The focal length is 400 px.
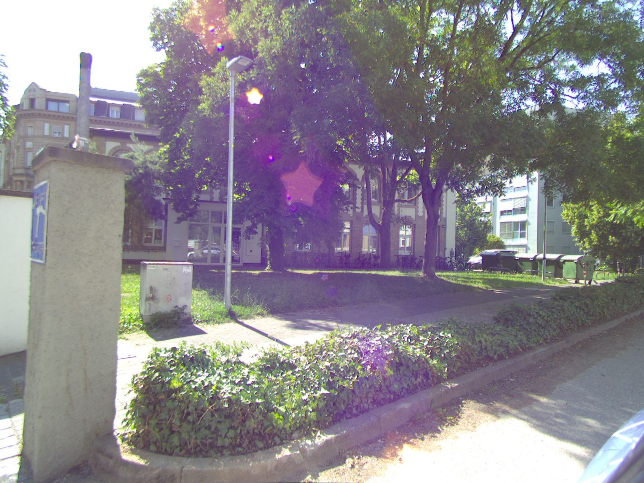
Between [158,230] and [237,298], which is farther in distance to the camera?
[158,230]

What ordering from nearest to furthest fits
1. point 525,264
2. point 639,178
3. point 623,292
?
point 623,292 < point 639,178 < point 525,264

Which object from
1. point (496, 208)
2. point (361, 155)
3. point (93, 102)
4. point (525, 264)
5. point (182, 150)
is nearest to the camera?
point (93, 102)

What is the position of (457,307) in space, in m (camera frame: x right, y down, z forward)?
(3.06, 1.44, 9.23)

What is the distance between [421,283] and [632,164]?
21.9 feet

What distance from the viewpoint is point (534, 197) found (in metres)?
52.3

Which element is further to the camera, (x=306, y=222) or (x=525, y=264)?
(x=525, y=264)

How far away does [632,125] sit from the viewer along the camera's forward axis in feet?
36.4

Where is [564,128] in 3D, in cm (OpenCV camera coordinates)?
(541, -242, 913)

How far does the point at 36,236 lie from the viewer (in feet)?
122

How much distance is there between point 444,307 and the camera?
914cm

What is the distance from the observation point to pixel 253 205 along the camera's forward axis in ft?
50.0

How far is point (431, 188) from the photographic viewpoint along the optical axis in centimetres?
1572

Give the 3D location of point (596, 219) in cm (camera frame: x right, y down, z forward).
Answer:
(2397, -190, 3596)

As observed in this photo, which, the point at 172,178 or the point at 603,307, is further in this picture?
the point at 172,178

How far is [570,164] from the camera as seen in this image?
8.81 metres

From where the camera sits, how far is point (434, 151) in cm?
1354

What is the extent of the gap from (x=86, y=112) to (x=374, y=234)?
2738 cm

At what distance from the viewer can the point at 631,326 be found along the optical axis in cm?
864

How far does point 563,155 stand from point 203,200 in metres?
18.9

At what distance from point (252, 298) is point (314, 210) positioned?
5721 millimetres

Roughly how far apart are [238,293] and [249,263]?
584 inches

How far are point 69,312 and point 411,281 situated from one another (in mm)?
10873
